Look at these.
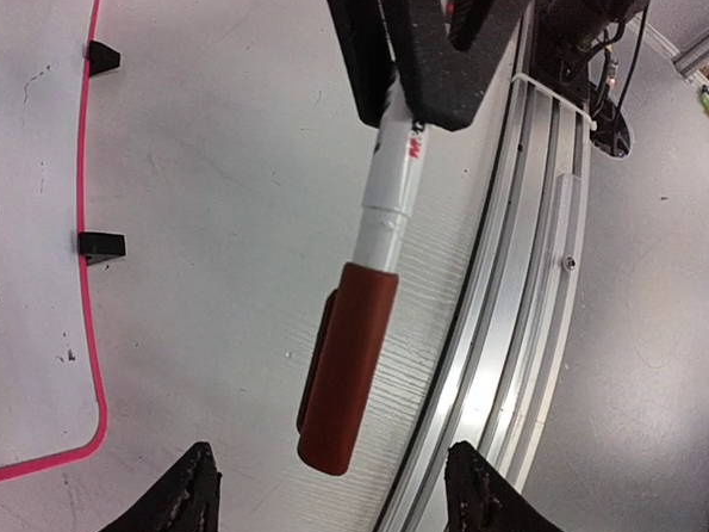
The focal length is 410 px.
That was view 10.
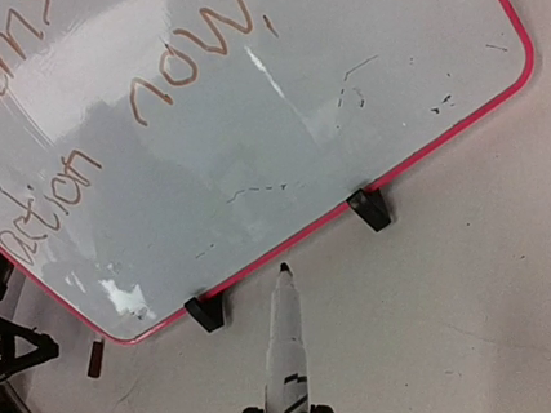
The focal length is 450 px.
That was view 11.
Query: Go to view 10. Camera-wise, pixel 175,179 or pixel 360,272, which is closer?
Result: The nearer to the camera, of pixel 175,179 and pixel 360,272, is pixel 360,272.
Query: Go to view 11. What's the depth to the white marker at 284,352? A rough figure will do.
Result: The depth at the white marker at 284,352 is 106mm.
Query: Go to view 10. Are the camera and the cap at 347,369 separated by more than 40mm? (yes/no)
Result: yes
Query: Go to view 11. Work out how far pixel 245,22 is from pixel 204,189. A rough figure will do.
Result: The Euclidean distance from pixel 245,22 to pixel 204,189 measures 113mm.
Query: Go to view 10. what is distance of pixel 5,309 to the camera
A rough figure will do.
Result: The camera is separated from pixel 5,309 by 138mm.
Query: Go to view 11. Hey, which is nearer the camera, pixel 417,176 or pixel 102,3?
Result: Comparing pixel 417,176 and pixel 102,3, the smaller distance from the camera belongs to pixel 102,3.
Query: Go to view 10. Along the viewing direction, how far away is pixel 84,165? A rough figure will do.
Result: Pixel 84,165 appears at a camera distance of 233mm.
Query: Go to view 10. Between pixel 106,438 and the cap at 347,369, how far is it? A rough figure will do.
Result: The segment joining the cap at 347,369 and pixel 106,438 has a length of 214mm.
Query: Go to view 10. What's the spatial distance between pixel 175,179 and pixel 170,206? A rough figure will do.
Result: distance from pixel 175,179 to pixel 170,206 is roughly 20mm
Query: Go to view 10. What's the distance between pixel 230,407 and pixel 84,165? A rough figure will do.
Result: The distance from pixel 230,407 to pixel 84,165 is 192mm.
